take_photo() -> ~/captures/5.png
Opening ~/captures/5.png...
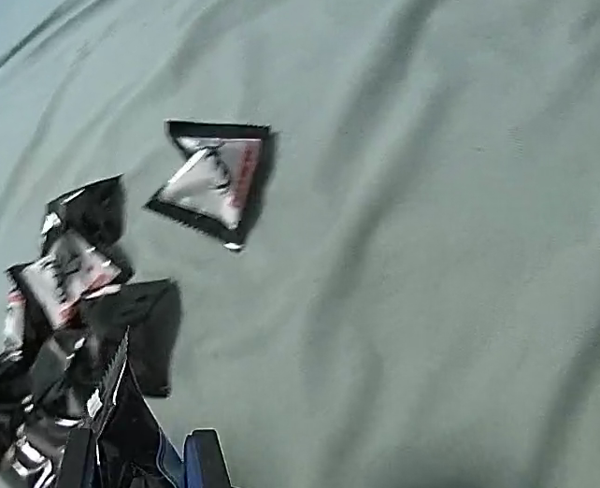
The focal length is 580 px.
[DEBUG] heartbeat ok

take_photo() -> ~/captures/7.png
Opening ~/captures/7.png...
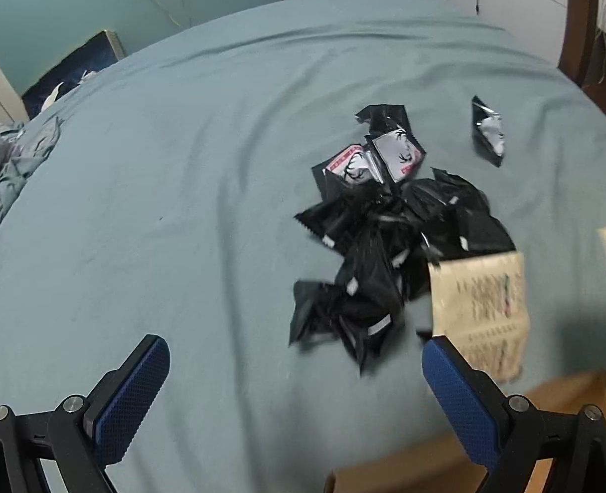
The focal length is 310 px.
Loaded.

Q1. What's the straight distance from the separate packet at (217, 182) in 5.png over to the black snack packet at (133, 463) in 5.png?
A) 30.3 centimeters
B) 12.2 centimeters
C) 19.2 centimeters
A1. C)

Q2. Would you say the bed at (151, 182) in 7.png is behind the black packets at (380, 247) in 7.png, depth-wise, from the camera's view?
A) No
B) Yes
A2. B)

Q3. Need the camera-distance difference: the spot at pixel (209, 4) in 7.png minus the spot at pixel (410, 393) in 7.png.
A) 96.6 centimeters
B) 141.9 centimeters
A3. A)

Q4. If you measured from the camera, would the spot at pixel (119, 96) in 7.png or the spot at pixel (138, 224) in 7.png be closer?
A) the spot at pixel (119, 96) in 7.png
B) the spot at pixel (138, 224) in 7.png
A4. B)

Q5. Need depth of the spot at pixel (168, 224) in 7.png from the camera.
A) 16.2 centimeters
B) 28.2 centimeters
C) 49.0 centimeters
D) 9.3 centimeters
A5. B)

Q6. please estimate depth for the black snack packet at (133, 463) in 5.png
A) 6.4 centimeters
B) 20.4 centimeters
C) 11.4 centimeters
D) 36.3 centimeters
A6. C)

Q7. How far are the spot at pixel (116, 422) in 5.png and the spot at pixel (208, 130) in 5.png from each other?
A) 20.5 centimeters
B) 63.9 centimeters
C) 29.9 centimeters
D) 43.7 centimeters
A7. A)

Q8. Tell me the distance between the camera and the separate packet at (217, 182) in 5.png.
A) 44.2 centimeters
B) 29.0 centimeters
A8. B)

